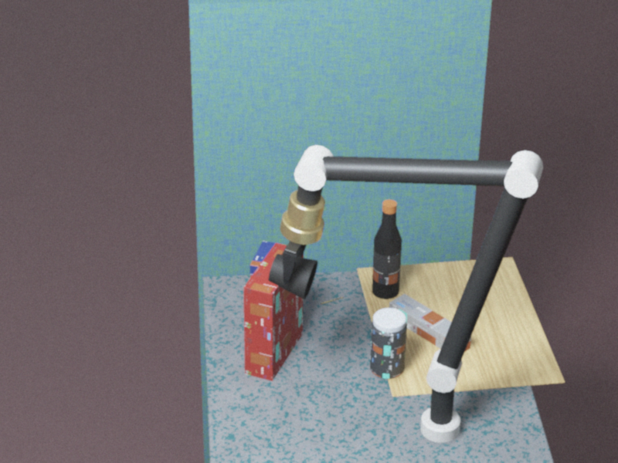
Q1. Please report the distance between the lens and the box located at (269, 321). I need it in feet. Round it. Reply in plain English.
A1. It's roughly 10 feet from the lens.

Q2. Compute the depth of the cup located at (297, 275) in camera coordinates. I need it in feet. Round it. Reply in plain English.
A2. 10 feet, roughly.

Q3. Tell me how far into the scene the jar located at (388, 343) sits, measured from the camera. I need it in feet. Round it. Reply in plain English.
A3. It's 11 feet away.

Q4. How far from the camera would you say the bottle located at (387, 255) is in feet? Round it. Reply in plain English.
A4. Estimated at 11 feet.

